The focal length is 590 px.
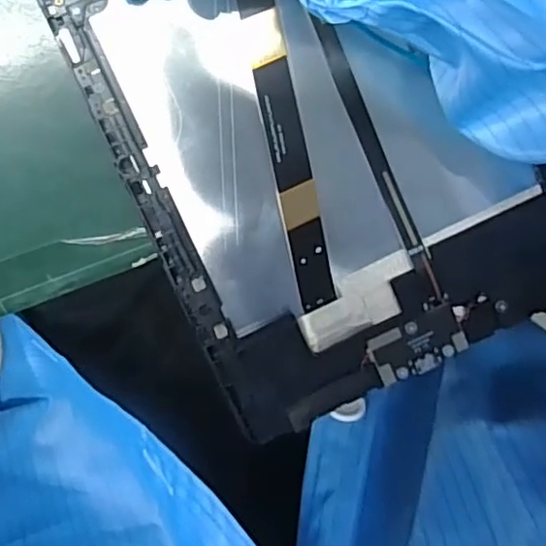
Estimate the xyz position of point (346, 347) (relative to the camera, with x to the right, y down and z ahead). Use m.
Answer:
(0.027, 0.024, 0.247)

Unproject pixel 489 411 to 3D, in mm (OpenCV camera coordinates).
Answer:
(87, 50, 276)

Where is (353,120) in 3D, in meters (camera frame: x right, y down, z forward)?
(0.030, -0.059, 0.216)

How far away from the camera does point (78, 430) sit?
360 mm

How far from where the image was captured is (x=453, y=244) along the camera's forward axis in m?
0.241

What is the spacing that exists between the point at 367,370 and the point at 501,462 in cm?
5.6

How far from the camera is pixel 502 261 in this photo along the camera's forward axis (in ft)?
0.802

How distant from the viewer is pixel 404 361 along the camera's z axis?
9.88 inches

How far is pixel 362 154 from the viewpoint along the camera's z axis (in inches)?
8.72

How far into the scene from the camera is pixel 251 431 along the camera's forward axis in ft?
0.823

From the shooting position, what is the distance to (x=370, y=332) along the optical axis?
0.807 ft

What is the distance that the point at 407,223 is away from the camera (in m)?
0.232

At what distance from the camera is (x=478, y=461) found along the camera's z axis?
258 mm
